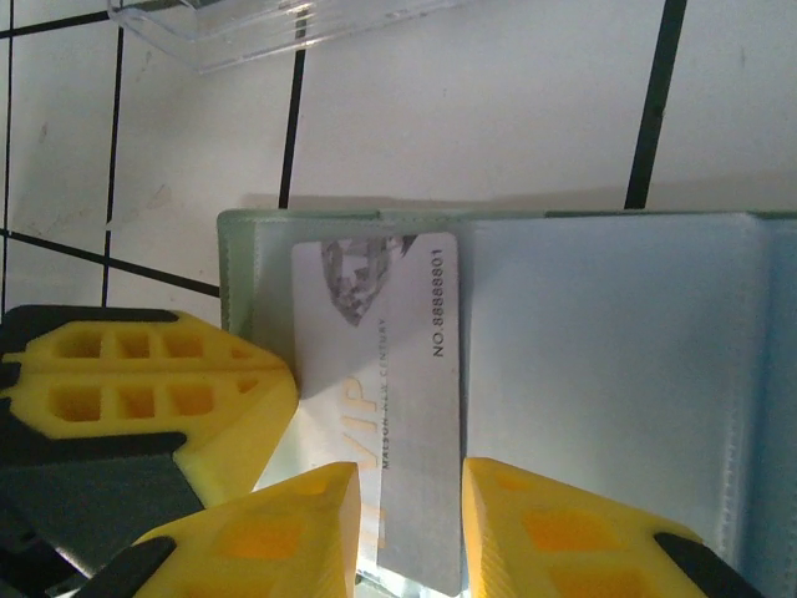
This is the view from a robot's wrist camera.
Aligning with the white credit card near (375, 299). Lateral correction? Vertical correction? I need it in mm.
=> 8 to the left, then 19 up
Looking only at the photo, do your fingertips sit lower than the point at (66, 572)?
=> no
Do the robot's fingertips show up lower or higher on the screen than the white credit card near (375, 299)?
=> lower
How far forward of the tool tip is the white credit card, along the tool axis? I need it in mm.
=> 42
